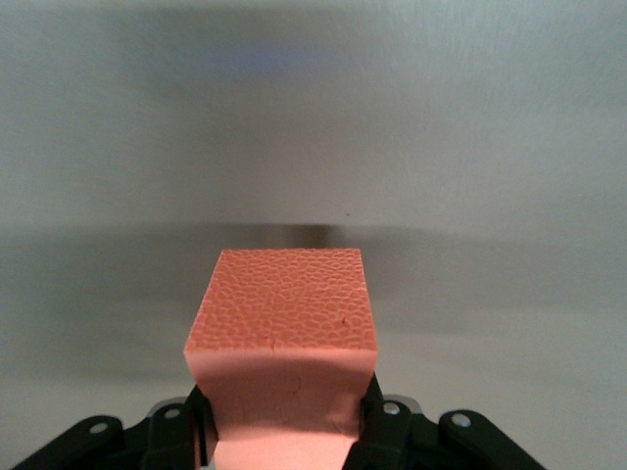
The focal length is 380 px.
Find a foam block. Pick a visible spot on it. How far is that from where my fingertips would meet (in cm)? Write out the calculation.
Where the fingertips would meet: pixel (291, 374), depth ~ 16.4 cm
Foam block: pixel (281, 345), depth ~ 11.7 cm
Forward = object depth - fingertip depth = 11.7 - 16.4 = -4.7 cm
Right of the fingertips ~ 0.0 cm
Down from the fingertips ~ -2.6 cm
Distance = sqrt(forward**2 + right**2 + down**2) = sqrt((-4.7)**2 + 0.0**2 + (-2.6)**2) = 5.4 cm
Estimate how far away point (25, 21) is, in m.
0.152
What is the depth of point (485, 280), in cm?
20.1
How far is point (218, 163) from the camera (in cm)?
17.7
